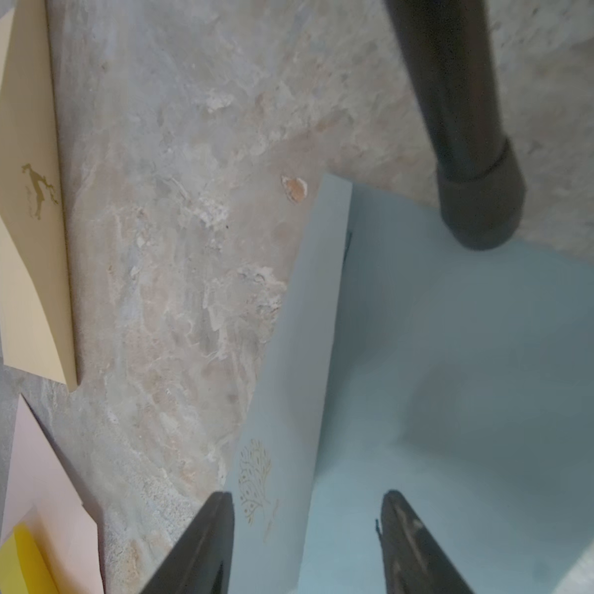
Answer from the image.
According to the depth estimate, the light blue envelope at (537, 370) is nine centimetres from the camera.
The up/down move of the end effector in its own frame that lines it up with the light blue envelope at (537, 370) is three centimetres up.
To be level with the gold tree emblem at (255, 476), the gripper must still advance four centimetres.
